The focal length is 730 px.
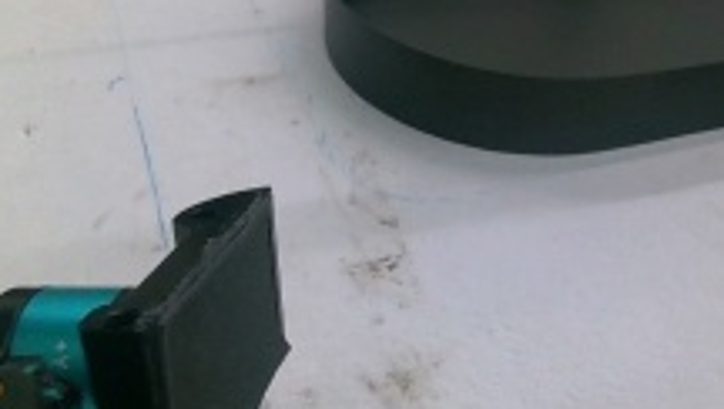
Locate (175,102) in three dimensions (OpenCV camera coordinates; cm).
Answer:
(-6.2, -3.5, 26.1)

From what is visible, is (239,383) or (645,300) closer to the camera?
(239,383)

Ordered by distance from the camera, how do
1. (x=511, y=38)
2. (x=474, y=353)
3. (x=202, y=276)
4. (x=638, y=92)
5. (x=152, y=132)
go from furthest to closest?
(x=511, y=38)
(x=152, y=132)
(x=638, y=92)
(x=474, y=353)
(x=202, y=276)

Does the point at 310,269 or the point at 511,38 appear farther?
the point at 511,38

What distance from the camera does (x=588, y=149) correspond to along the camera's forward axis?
237mm

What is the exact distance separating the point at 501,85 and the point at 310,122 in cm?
6.8

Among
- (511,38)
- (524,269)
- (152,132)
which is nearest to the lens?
(524,269)

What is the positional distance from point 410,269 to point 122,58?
0.14m

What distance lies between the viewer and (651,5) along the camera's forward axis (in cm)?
31.4

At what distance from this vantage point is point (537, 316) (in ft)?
0.62

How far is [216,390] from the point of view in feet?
0.29

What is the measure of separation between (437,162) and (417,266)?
0.05 m

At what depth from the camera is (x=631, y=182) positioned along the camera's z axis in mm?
228

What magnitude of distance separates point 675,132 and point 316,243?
0.429 feet

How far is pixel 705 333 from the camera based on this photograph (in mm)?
183

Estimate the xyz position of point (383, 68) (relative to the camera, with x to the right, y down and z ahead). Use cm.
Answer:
(0.8, -4.5, 24.3)

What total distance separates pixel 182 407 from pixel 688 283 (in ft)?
0.53

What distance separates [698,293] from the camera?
0.19 meters

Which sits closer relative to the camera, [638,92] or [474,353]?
[474,353]

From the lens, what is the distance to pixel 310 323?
0.19 m

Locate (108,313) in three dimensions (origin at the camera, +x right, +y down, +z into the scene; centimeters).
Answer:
(-2.5, 1.1, 7.7)

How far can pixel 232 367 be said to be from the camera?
92 mm

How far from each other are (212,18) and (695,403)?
230 mm
